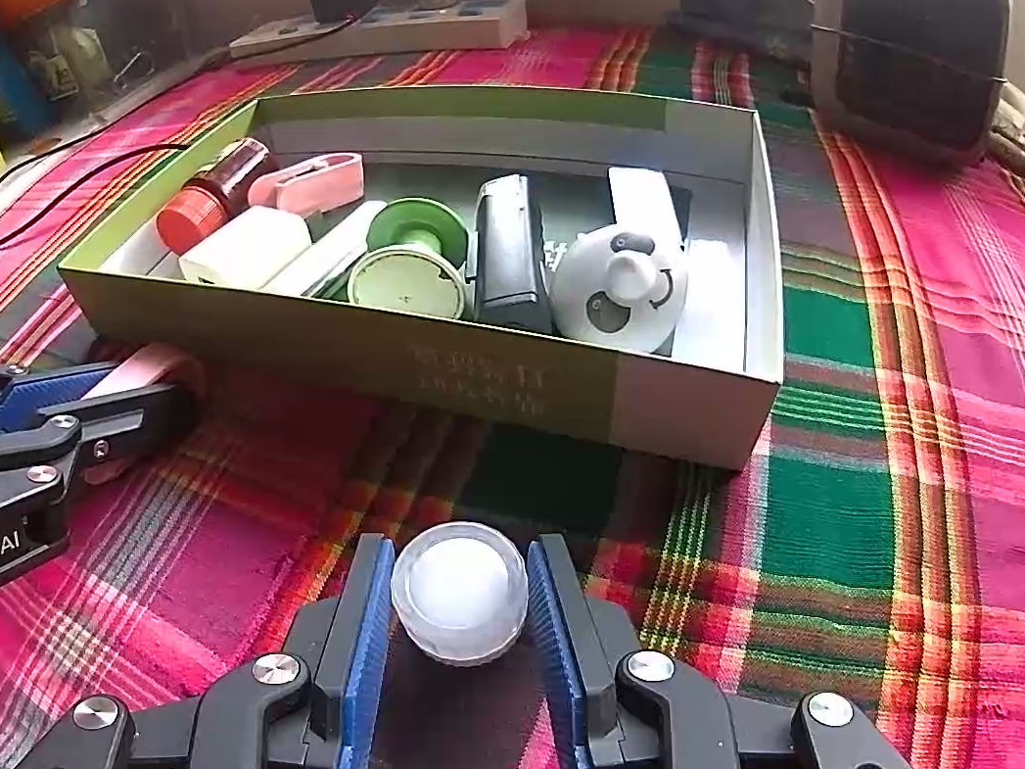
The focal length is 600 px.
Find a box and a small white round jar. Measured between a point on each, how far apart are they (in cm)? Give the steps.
Box: pixel (361, 346), depth: about 15.6 cm
Small white round jar: pixel (459, 598), depth: about 11.1 cm
Offset in the image plane: about 5.8 cm
Depth offset = 15.6 - 11.1 = 4.5 cm
Straight-line distance = sqrt(offset in the image plane^2 + depth offset^2) = sqrt(5.8^2 + 4.5^2) = 7.3 cm
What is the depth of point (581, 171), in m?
0.24
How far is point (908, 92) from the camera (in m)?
0.22
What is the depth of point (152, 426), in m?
0.15
